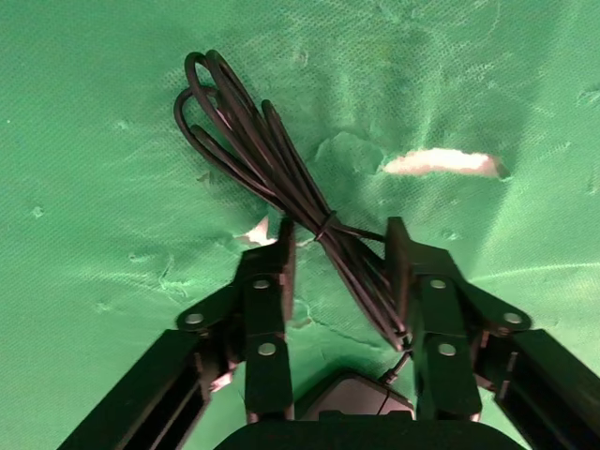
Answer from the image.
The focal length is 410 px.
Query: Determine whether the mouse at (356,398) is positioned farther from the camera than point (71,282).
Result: Yes.
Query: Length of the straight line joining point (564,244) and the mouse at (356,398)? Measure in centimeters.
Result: 12.0
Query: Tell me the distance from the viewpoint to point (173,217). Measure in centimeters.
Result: 14.9
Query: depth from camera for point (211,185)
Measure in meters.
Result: 0.146
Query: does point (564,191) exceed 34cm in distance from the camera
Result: No.
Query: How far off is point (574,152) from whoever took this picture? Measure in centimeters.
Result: 15.9
